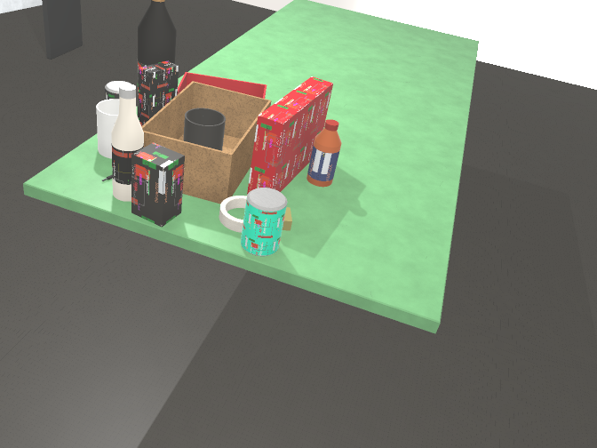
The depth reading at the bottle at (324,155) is 1.3 m.
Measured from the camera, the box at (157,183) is 1.0 m away.
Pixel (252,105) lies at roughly 1.4 m from the camera.
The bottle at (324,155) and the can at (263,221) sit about 0.3 m from each other.
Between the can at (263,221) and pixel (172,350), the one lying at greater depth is pixel (172,350).
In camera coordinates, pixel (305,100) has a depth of 1.2 m.
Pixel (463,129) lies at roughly 1.7 m from the camera.
